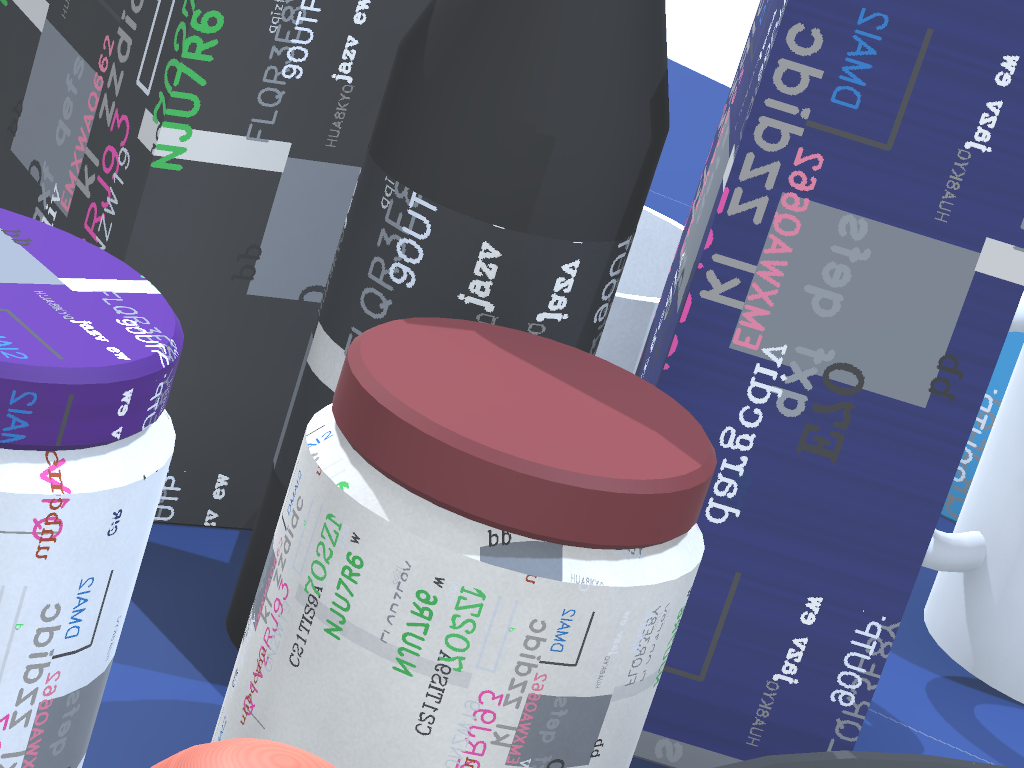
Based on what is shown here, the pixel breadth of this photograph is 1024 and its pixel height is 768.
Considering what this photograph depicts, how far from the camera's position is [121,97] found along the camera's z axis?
2.682 ft

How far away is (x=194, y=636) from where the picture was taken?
2.604 feet

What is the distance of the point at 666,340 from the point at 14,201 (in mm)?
175

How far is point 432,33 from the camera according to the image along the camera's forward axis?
748mm

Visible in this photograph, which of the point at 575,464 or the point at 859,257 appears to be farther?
the point at 859,257

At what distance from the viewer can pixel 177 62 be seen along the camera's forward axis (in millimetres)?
793

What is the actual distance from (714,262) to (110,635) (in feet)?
0.659

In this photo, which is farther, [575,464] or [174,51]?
[174,51]

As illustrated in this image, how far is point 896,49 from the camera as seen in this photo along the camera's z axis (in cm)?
74.6

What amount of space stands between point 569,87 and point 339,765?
5.82 inches

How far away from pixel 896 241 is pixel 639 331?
0.099m

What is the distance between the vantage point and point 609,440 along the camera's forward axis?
0.694m

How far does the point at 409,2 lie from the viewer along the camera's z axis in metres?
0.811

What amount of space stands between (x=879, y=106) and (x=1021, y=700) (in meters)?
0.209

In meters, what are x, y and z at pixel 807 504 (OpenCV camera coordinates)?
(0.064, 0.026, 0.781)

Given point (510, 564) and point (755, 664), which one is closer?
point (510, 564)

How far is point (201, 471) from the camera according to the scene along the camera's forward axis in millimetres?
842

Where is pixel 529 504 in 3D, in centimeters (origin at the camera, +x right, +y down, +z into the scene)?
(0.3, 2.2, 67.2)

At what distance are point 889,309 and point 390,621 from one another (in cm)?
14.6

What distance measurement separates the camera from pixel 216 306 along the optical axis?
0.824 metres

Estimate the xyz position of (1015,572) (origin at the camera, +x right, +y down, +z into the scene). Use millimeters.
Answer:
(125, 47, 897)
